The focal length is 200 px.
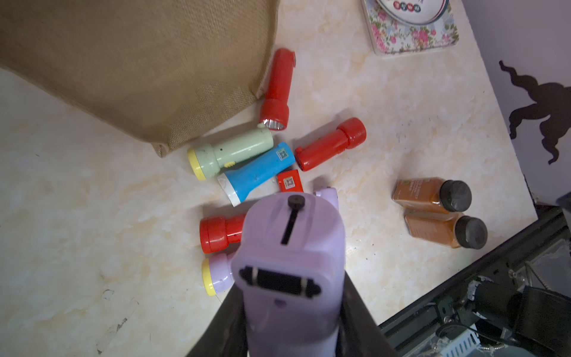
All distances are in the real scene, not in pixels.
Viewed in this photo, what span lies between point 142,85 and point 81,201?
21.6 cm

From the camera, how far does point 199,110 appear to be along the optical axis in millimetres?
273

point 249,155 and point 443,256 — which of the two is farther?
point 443,256

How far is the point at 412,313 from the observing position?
0.365 metres

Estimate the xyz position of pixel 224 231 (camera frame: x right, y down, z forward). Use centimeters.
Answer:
(-8.5, 7.6, 26.9)

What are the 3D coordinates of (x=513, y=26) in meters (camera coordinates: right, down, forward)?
(0.528, -0.318, 0.462)

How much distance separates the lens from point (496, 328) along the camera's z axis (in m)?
0.370

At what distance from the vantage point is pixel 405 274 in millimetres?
372

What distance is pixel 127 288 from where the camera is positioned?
27.1cm

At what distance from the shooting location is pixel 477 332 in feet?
1.264

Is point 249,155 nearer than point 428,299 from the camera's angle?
Yes

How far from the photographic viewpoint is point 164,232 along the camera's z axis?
287 mm

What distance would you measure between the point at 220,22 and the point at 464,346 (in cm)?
61.8

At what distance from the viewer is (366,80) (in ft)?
1.277

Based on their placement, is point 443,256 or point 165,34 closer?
point 165,34

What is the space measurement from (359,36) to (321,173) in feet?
0.887

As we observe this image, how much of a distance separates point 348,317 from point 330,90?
35.7 cm
